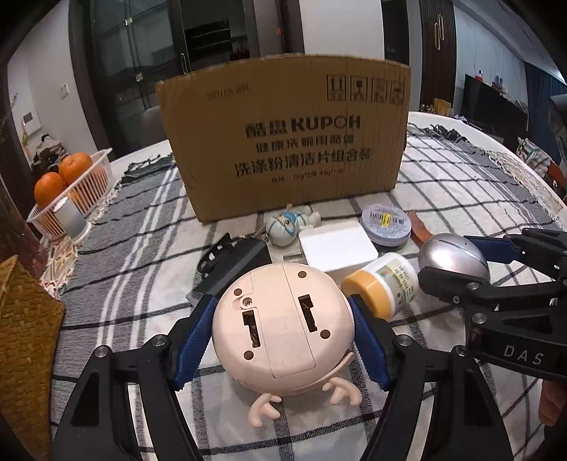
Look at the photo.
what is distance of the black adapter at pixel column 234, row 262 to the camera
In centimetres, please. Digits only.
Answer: 15
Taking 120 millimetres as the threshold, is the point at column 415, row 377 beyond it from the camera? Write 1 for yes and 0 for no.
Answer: 0
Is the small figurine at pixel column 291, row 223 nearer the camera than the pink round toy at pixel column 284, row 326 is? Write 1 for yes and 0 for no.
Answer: 0
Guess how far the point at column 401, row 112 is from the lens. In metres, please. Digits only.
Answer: 0.16
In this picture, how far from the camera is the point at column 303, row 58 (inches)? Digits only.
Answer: 5
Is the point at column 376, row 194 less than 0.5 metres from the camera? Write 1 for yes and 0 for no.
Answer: 1
